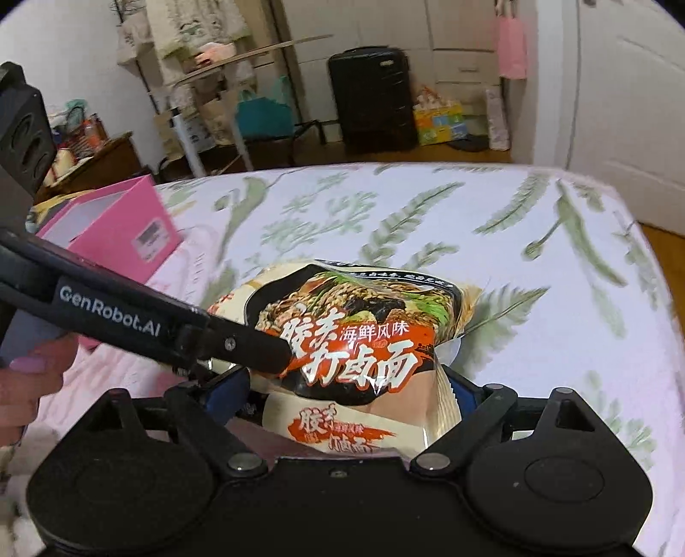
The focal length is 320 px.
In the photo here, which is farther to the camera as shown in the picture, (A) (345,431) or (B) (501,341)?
(B) (501,341)

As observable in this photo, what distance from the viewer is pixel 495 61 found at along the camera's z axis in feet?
3.687

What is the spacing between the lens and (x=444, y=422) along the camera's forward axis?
0.095 metres

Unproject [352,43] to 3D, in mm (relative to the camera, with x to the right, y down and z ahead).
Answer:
(77, -1264, 1225)

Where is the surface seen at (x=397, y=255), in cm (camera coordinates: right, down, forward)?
(5.4, -3.7, 27.7)

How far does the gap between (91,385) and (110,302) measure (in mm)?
265

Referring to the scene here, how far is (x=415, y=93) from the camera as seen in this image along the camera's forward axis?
1.344m

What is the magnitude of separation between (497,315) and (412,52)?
160.3 cm

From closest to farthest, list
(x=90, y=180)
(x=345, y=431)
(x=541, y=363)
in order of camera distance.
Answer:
(x=345, y=431), (x=541, y=363), (x=90, y=180)

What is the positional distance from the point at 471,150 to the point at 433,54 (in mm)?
539

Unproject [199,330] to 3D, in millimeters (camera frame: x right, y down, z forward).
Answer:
(-46, 11, 99)

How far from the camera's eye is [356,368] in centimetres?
11.4

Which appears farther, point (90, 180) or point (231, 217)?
point (90, 180)

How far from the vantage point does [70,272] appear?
6.8cm

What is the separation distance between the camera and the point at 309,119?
1565 mm

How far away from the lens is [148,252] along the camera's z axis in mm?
346

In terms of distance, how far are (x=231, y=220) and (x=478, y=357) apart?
0.338 metres

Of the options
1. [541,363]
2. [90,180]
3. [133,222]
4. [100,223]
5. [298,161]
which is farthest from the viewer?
[298,161]

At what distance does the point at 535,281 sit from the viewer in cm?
22.2

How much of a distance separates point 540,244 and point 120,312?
308mm

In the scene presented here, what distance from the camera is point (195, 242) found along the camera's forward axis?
380 mm

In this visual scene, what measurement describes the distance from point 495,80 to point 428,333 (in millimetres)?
1736

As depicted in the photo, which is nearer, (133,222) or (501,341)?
(501,341)
